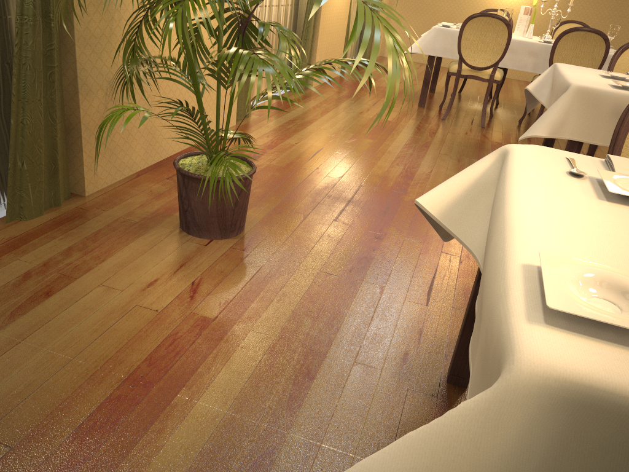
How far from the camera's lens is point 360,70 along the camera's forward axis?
7.03m

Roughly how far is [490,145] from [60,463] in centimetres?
393

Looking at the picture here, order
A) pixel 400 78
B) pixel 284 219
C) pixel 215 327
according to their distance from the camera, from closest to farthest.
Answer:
pixel 215 327
pixel 284 219
pixel 400 78

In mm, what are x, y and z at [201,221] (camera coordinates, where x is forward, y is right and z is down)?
(2295, -475, -61)

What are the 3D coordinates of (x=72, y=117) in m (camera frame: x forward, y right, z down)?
(2.42, -1.08, -0.53)

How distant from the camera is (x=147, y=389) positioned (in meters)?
1.50

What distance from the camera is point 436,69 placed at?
6129 mm

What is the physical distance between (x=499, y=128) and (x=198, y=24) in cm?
401

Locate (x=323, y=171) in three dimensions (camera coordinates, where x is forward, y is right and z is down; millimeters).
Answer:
(3324, 54, -395)

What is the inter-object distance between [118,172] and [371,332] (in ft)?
5.34

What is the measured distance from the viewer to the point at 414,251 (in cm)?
248

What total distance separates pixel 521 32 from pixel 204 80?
419 centimetres

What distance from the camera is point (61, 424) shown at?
4.45 feet

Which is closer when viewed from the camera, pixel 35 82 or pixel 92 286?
pixel 92 286

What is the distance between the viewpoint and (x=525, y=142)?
465cm

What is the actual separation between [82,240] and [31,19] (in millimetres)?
859

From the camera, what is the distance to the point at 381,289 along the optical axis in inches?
84.5

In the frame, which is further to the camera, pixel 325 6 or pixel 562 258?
pixel 325 6

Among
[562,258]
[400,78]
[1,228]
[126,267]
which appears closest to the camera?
[562,258]

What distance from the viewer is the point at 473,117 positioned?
208 inches

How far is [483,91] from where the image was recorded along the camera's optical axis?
22.2 ft

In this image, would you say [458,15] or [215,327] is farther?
[458,15]

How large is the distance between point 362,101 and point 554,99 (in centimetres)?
257
